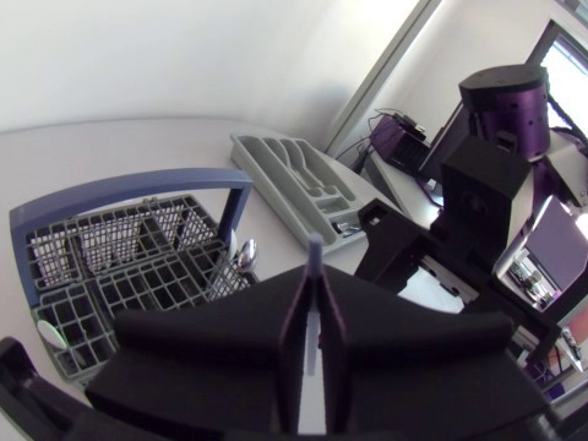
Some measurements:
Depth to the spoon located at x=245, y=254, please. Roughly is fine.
271 millimetres
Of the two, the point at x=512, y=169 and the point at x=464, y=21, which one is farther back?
The point at x=464, y=21
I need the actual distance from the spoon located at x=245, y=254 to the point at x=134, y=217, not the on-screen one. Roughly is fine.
130 millimetres
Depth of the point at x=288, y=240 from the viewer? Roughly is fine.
549 millimetres
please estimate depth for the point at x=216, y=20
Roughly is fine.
539 millimetres
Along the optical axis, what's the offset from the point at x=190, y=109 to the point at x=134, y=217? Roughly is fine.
-448 millimetres
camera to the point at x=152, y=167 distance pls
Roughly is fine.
499 millimetres
